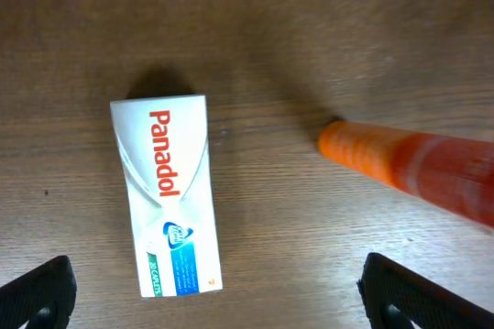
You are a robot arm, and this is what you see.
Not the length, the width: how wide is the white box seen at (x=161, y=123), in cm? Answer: 4.5 cm.
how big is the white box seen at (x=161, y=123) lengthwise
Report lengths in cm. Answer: 11.5 cm.
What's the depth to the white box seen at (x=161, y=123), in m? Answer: 0.158 m.
